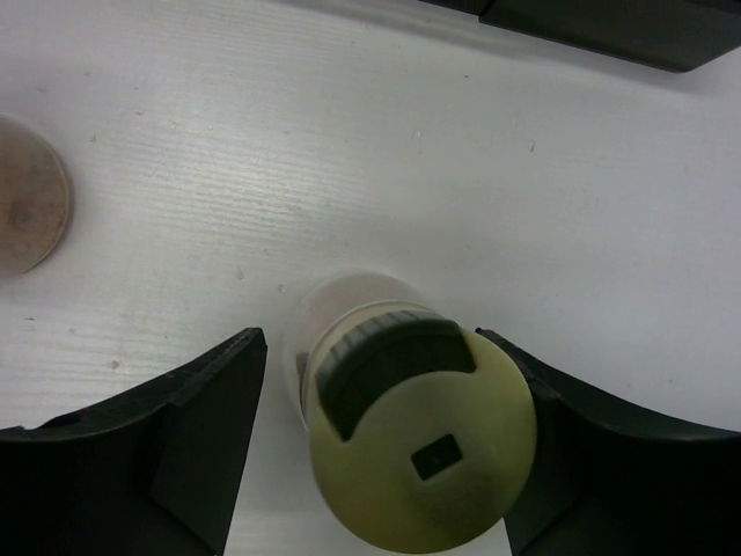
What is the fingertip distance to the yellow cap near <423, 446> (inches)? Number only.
2.7
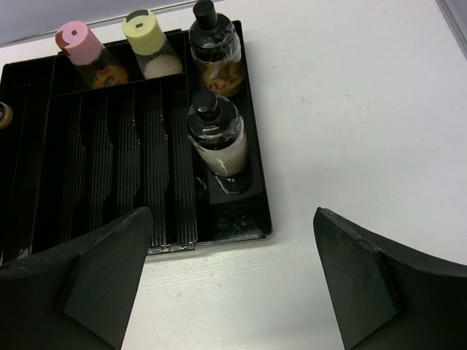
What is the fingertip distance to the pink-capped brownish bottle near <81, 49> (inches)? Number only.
14.0
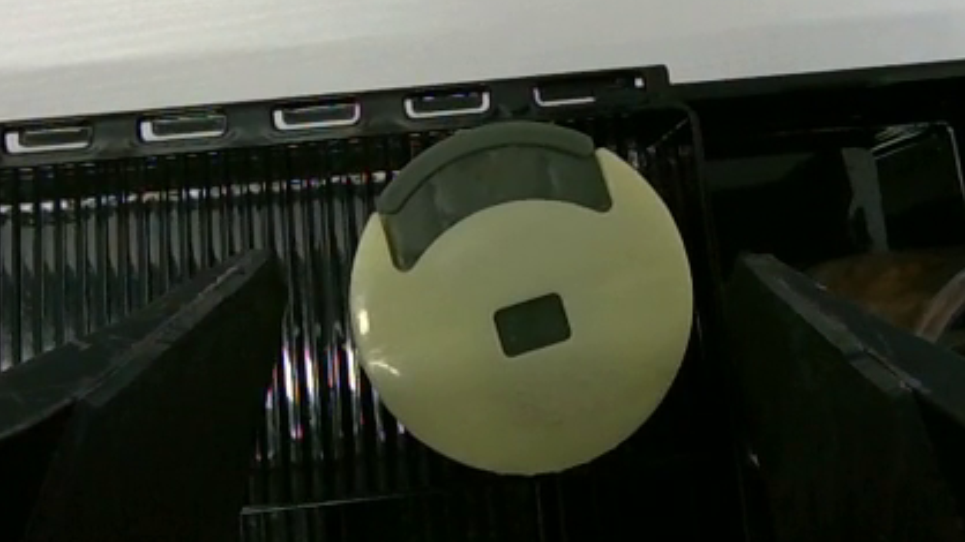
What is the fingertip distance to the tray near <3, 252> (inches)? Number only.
5.4
